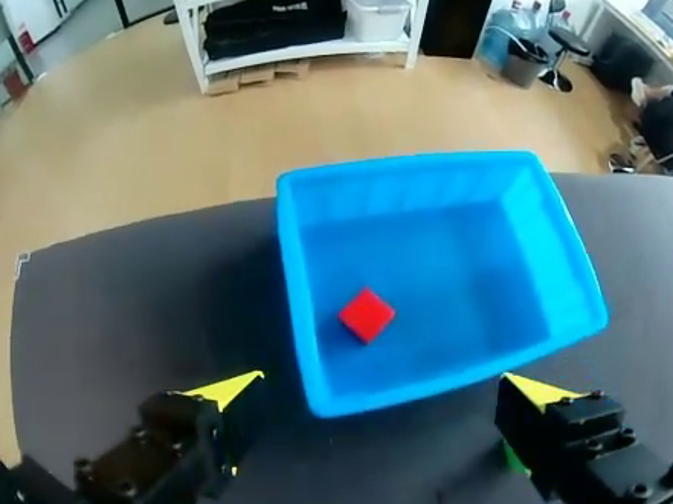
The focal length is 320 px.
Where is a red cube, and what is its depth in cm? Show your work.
Position in the image: (367, 316)
Endpoints: (350, 330), (382, 299)
Size in pixels = sqrt((382 - 350)**2 + (330 - 299)**2) = 45 px
Actual size ~ 3.2 cm
Depth = focal length * actual size / size in pixels = 320 * 3.2 / 45 = 22.8 cm
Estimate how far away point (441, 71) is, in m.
1.516
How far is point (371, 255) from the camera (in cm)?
27.3
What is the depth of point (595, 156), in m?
1.429
